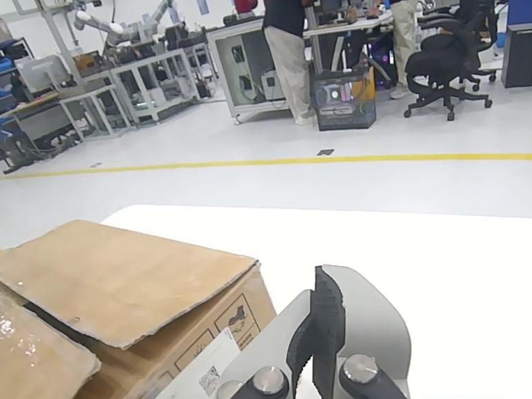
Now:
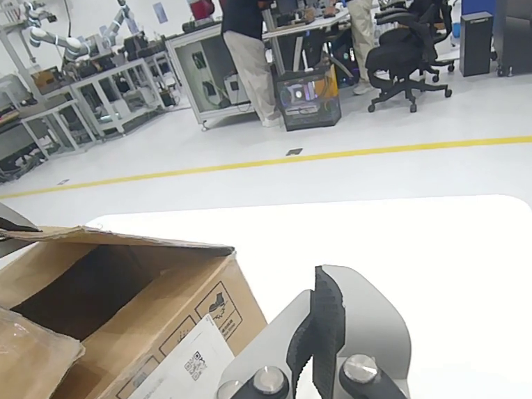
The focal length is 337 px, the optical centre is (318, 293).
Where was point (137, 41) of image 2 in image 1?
[178, 31]
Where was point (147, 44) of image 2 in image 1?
[187, 35]
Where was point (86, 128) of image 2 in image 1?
[122, 113]
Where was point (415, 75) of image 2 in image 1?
[455, 83]
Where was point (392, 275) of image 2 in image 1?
[436, 300]
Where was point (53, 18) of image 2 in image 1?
[98, 2]
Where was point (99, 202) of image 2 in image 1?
[129, 187]
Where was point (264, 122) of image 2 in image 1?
[298, 120]
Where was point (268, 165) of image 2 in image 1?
[298, 163]
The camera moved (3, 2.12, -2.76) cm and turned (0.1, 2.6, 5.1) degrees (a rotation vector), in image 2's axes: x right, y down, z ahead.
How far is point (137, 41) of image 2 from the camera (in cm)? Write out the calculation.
In image 1: (178, 31)
Lens distortion: too large to triangulate
Estimated depth ≈ 462.6 cm
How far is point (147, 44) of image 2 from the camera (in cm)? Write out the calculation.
In image 1: (187, 35)
Lens distortion: too large to triangulate
Estimated depth ≈ 474.3 cm
